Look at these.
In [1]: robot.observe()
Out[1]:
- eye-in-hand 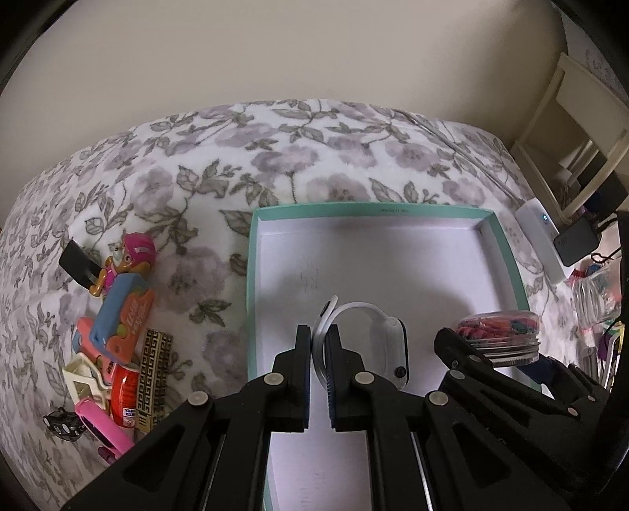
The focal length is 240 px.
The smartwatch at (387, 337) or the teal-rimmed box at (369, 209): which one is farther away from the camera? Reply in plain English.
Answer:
Looks like the teal-rimmed box.
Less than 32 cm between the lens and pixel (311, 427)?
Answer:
Yes.
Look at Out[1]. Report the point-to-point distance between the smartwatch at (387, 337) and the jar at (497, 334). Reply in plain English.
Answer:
Roughly 7 cm.
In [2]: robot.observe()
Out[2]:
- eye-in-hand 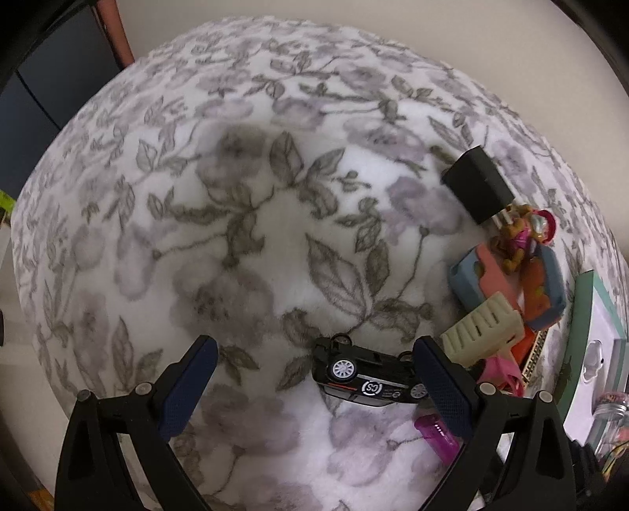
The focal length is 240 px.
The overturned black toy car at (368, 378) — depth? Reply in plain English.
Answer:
The overturned black toy car at (368, 378) sits about 11 cm away.
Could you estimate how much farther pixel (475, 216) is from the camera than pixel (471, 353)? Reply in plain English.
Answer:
Estimated 5 cm.
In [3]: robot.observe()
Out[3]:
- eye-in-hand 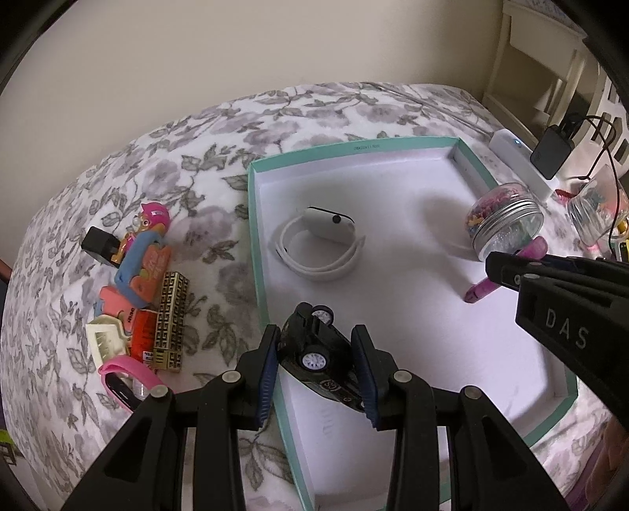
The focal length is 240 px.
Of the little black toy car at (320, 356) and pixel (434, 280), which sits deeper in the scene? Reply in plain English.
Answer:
Pixel (434, 280), I'd say.
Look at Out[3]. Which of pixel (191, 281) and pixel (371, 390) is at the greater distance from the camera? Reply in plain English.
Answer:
Pixel (191, 281) is farther.
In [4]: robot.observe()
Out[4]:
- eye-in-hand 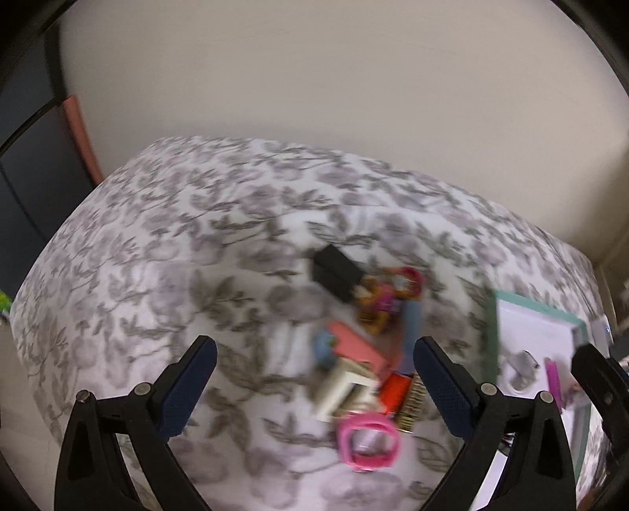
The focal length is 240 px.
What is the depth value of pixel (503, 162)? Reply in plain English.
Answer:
Approximately 31 cm.
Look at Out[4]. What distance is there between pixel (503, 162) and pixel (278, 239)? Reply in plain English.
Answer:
Looks like 43 cm.
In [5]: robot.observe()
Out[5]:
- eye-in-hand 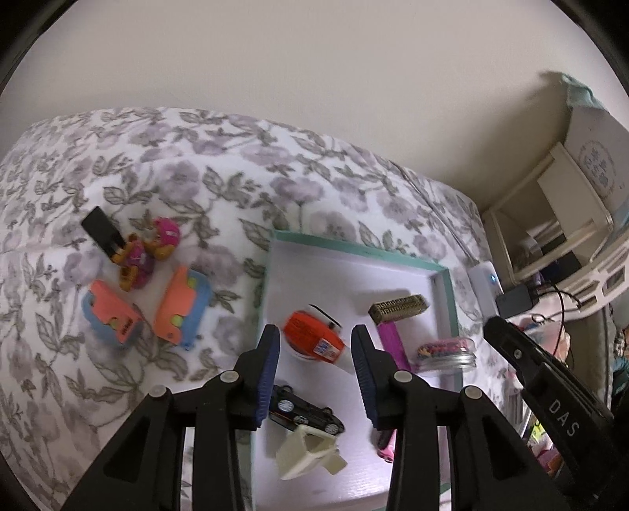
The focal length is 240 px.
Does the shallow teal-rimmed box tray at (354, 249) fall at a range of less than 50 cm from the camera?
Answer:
Yes.
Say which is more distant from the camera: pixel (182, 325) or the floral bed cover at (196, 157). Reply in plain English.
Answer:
the floral bed cover at (196, 157)
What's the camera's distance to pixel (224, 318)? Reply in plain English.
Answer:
Estimated at 21 cm.
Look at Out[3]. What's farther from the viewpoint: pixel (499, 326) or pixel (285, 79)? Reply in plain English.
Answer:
My answer is pixel (285, 79).
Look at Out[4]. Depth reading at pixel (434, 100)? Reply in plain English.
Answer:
Approximately 30 cm.
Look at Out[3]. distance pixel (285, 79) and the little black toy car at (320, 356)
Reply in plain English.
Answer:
Just about 44 cm.
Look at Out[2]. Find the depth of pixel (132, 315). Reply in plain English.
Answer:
It's roughly 14 cm from the lens.
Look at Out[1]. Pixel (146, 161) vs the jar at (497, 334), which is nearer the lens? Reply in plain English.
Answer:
Closer: the jar at (497, 334)
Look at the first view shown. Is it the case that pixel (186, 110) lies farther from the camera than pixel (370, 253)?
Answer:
Yes.
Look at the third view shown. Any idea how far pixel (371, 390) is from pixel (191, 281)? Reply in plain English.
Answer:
approx 17 cm
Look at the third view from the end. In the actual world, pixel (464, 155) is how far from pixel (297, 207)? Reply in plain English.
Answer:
Somewhere around 19 cm.
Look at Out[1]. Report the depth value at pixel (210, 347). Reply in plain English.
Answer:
16 cm, roughly.
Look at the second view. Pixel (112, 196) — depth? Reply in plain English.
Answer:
Looks like 16 cm.
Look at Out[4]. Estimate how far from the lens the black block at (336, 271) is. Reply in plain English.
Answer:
It's about 23 cm away.
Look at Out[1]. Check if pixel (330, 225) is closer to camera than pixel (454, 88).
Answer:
Yes.
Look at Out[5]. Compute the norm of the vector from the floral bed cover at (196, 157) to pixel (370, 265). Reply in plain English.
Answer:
My estimate is 27 cm.
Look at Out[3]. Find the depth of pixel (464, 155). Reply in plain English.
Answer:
Around 20 cm.
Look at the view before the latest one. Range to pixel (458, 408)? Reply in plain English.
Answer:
6 cm or so.
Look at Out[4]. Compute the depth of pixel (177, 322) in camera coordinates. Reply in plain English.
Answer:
Somewhere near 23 cm.
